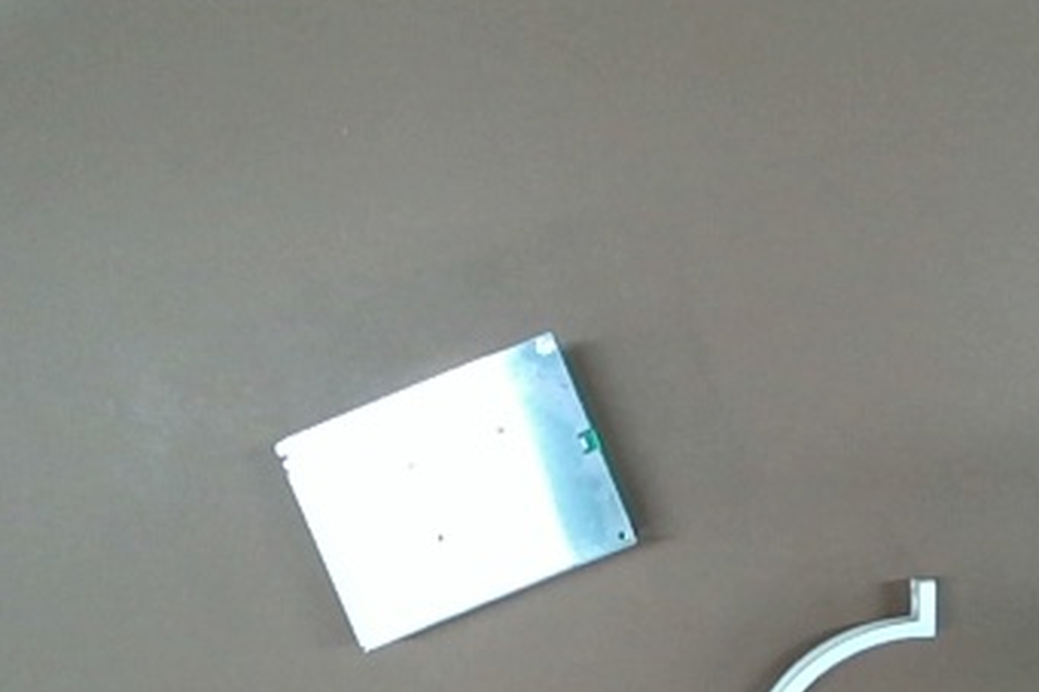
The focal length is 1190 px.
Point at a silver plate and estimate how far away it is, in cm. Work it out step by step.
Location: (464, 489)
Endpoints: (317, 548), (600, 435)
Size in the image = sqrt((600 - 317)^2 + (548 - 435)^2) = 305 px
Actual size: about 13.2 cm
Distance from the camera = focal length * actual size / size in the image = 1190 * 13.2 / 305 = 51.5 cm
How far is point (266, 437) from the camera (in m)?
0.548
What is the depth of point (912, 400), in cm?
55.0
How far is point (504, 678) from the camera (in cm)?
55.6
